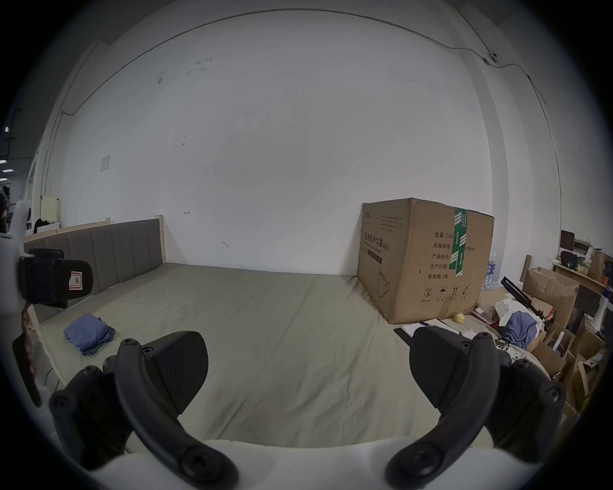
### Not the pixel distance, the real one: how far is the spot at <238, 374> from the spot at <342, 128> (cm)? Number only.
140.1

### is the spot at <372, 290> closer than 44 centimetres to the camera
No.

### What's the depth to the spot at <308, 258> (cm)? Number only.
122.6

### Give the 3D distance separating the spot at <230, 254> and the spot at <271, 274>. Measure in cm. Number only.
34.9

